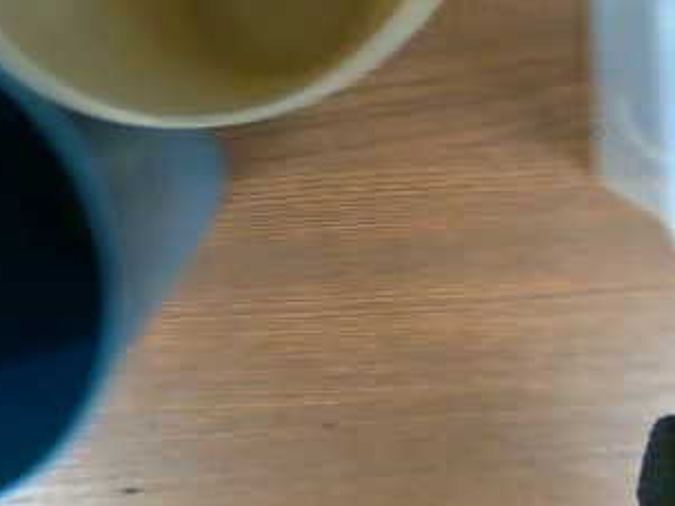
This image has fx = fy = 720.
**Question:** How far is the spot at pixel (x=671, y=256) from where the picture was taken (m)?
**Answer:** 0.29

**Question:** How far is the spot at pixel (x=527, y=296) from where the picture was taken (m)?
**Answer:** 0.29

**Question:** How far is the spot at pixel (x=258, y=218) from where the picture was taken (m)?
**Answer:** 0.29

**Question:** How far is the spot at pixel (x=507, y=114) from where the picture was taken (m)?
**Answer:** 0.28

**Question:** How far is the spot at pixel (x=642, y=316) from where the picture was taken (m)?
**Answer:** 0.29

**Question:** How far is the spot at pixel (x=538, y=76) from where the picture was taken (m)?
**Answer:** 0.27

